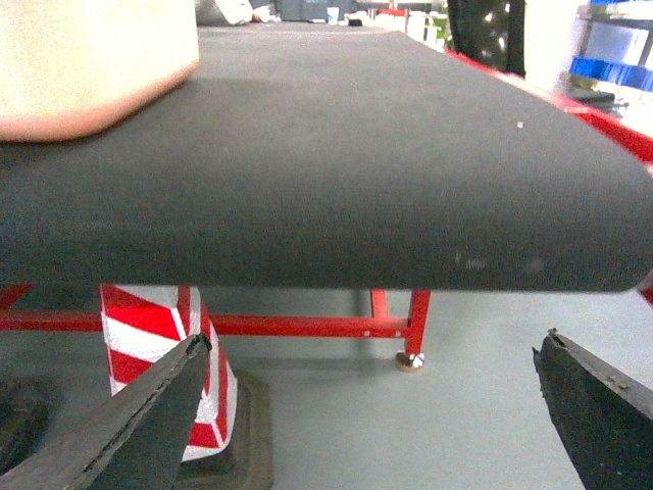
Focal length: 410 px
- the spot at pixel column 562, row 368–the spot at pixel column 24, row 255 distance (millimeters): 301
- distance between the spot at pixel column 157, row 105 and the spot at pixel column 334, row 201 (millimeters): 228
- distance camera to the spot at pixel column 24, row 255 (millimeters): 259
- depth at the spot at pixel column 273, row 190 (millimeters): 237
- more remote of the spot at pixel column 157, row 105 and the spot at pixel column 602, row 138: spot at pixel column 157, row 105
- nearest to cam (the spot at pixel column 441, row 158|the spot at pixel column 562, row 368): spot at pixel column 562, row 368
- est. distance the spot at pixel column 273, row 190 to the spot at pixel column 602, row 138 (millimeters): 239
